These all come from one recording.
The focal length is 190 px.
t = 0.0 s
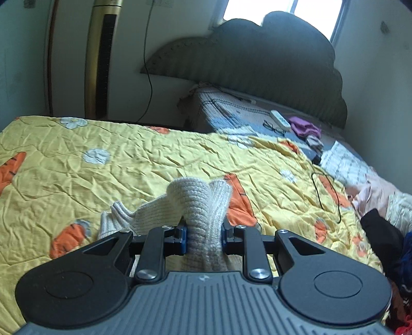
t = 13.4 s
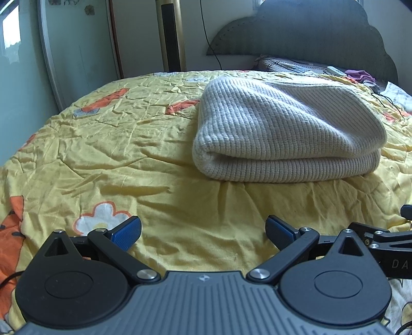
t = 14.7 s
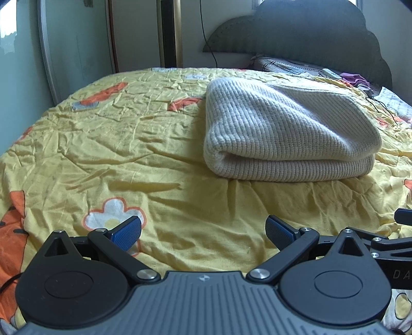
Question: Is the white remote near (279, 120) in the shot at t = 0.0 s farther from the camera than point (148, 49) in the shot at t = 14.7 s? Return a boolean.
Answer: False

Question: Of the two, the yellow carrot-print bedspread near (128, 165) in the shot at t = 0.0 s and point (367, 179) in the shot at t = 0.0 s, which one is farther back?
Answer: Point (367, 179) in the shot at t = 0.0 s.

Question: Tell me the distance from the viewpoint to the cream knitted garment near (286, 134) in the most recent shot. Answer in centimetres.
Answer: Approximately 18.7 centimeters.

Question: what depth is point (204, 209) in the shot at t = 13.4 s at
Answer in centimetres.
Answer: Approximately 17.3 centimeters.

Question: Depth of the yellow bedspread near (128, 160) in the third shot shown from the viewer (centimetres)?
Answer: Approximately 23.9 centimeters.

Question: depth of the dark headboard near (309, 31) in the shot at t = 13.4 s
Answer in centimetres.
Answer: Approximately 107.2 centimeters.

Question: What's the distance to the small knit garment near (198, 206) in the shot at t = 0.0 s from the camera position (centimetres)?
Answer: Approximately 12.3 centimeters.

